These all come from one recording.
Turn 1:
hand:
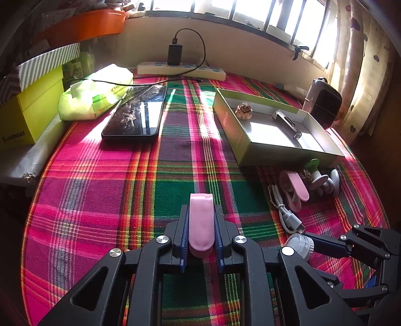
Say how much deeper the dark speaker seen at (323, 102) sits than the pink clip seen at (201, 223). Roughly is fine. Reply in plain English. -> Roughly 18 centimeters.
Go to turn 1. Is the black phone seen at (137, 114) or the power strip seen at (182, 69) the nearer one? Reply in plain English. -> The nearer one is the black phone.
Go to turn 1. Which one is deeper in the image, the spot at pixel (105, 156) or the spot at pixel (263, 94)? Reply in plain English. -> The spot at pixel (263, 94) is farther.
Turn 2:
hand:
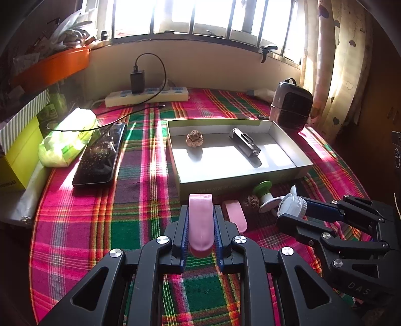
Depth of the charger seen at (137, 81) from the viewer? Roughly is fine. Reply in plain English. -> 37 centimeters, roughly.
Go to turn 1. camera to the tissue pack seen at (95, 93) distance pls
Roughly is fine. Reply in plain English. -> Approximately 17 centimeters.
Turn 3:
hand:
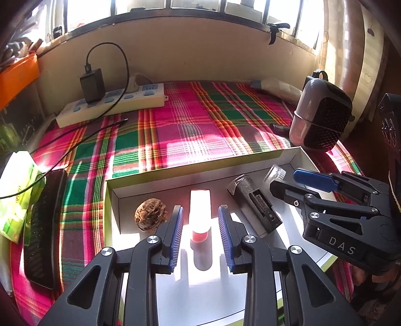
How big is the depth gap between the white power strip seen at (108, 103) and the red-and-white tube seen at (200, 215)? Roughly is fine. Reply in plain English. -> Estimated 12 centimeters.
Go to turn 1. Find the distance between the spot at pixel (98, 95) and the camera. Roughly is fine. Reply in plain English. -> 17 centimeters.
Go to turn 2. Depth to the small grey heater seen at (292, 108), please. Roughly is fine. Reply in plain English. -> Around 32 centimeters.
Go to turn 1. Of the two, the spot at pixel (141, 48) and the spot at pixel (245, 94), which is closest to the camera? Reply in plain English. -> The spot at pixel (245, 94).
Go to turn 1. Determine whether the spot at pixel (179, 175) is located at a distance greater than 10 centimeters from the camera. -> yes
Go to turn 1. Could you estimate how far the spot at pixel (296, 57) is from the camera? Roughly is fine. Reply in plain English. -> Approximately 42 centimeters.
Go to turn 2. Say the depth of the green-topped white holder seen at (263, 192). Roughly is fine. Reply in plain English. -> Around 19 centimeters.
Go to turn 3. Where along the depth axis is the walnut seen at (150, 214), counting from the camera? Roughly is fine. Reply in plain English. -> 12 centimeters.
